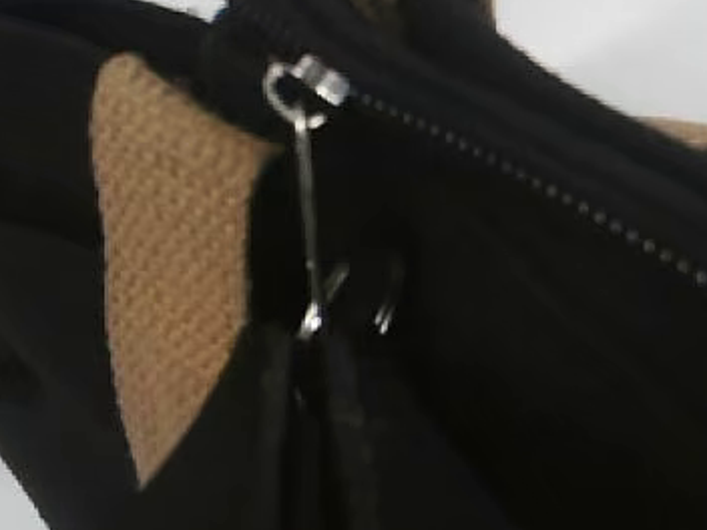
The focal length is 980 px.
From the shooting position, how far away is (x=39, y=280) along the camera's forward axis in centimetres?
15.1

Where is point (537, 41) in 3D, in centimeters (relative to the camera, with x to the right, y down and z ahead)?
(5.9, -7.2, 31.4)

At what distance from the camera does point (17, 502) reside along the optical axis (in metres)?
0.288

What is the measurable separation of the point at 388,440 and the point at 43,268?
0.079 m

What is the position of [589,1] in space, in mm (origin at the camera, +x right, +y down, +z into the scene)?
(76, -85, 316)

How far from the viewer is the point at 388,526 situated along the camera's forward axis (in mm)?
78

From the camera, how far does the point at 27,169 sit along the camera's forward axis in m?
0.148

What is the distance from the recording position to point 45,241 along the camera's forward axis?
149mm

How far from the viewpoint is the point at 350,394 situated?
0.100m

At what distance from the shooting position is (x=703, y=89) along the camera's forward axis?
296 millimetres

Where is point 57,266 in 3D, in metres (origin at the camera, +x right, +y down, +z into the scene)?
(-0.045, 0.000, 0.149)

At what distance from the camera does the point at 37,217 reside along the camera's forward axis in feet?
0.494

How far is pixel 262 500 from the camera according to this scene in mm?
82
